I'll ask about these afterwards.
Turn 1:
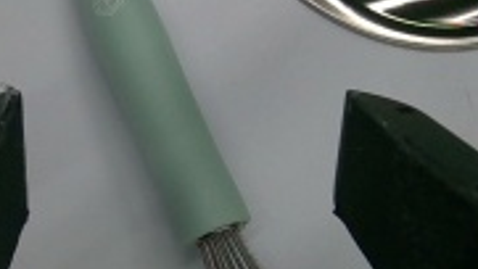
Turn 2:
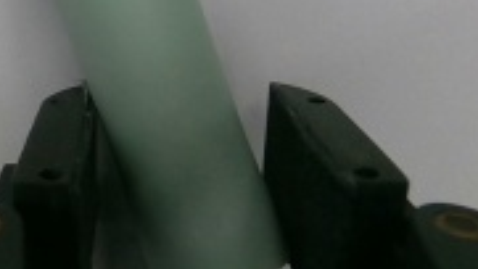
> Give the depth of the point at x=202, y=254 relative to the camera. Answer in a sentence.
The photo places the point at x=202, y=254 at a depth of 7.7 cm.
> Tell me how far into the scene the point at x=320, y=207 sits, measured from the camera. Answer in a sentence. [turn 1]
The scene depth at the point at x=320, y=207 is 20.5 cm.
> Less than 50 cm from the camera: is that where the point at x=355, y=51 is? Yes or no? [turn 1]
Yes.
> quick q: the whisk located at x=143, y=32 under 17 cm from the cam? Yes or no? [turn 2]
Yes.
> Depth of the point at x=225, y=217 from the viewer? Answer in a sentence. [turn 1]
The camera sees the point at x=225, y=217 at a depth of 16.6 cm.
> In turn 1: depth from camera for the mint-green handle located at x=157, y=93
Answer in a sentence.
Along the camera's viewing axis, the mint-green handle located at x=157, y=93 is 17.8 cm out.
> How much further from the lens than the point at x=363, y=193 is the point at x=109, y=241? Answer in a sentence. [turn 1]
The point at x=109, y=241 sits deeper in the scene than the point at x=363, y=193, by 8.3 cm.
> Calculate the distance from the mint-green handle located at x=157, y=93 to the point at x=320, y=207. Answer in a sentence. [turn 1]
Measured point to point, the mint-green handle located at x=157, y=93 and the point at x=320, y=207 are 6.9 cm apart.
